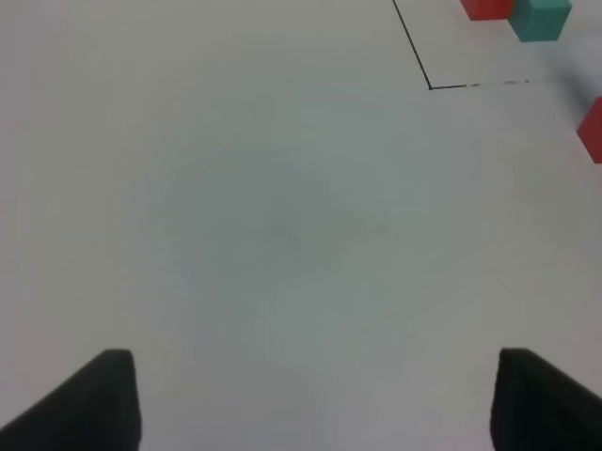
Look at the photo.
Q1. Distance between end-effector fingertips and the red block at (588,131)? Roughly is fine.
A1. The gap is 433 millimeters.

